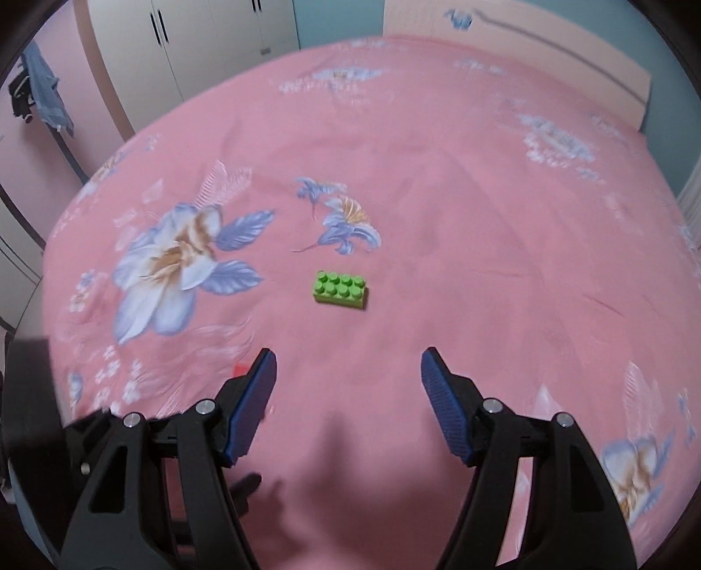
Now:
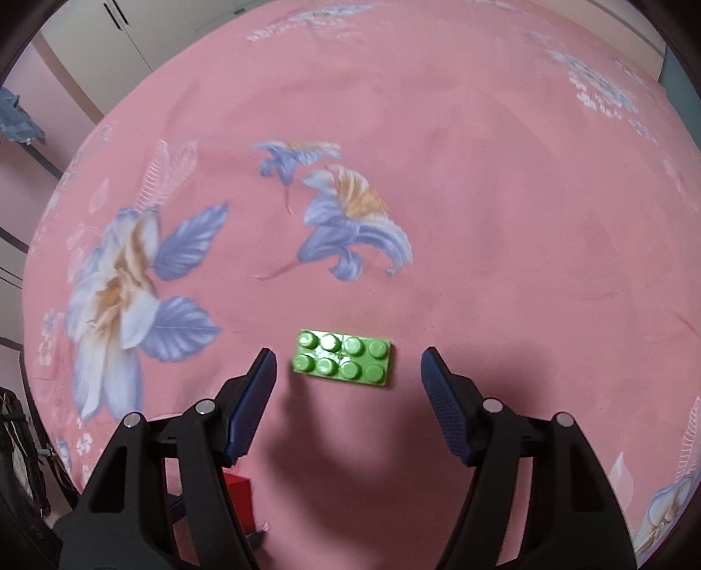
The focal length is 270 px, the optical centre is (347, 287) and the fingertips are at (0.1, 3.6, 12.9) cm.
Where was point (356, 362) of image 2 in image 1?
[347, 286]
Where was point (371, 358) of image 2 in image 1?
[355, 285]
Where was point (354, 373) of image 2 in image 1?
[345, 291]
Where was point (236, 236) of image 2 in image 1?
[280, 228]
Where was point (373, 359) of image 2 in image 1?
[356, 286]
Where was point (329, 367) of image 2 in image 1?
[332, 288]
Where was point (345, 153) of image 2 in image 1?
[349, 190]
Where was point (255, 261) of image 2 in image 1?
[291, 242]
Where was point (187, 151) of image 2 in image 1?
[243, 174]
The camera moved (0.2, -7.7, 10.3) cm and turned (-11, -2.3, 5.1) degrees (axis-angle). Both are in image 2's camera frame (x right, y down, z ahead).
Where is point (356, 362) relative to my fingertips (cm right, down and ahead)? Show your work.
Same point in image 1: (347, 286)
Lens distortion: small
Corrected for the turn = (347, 286) rotated by (11, 2.3, -5.1) degrees = (356, 233)
Disparity in y = 233 - 362 = -129 px
Pixels from centre = 233 - 287 = -54 px
Depth = (focal length * move down - pixels from centre * move ahead) / disparity = (270 * (-7.7) - (-54) * 10.3) / (-129) = (-2079 - (-556.2)) / (-129) = -1522.8 / (-129) = 11.8 cm
Right of the camera = (x - centre x) * depth / focal length = (356 - 347) * 11.8 / 270 = 0.4 cm
Down from the camera = (y - centre y) * depth / focal length = (362 - 287) * 11.8 / 270 = 3.3 cm
Offset = (right, down, depth) - fingertips = (0.4, 3.3, 11.8) - (0.1, 3.6, 12.9) = (0.3, -0.3, -1.1) cm
If I closed now, would that point be between the fingertips? yes
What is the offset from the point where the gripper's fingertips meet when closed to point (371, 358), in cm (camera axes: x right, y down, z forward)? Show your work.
Same point in image 1: (355, 285)
Lens distortion: small
Corrected for the turn = (355, 285) rotated by (11, 2.3, -5.1) degrees = (364, 231)
Disparity in y = 231 - 358 = -127 px
Pixels from centre = 231 - 287 = -56 px
Depth = (focal length * move down - pixels from centre * move ahead) / disparity = (270 * (-7.7) - (-56) * 10.3) / (-127) = (-2079 - (-576.8)) / (-127) = -1502.2 / (-127) = 11.8 cm
Right of the camera = (x - centre x) * depth / focal length = (371 - 347) * 11.8 / 270 = 1.0 cm
Down from the camera = (y - centre y) * depth / focal length = (358 - 287) * 11.8 / 270 = 3.1 cm
Offset = (right, down, depth) - fingertips = (1.0, 3.1, 11.8) - (0.1, 3.6, 12.9) = (0.9, -0.5, -1.1) cm
If I closed now, would that point be between the fingertips? yes
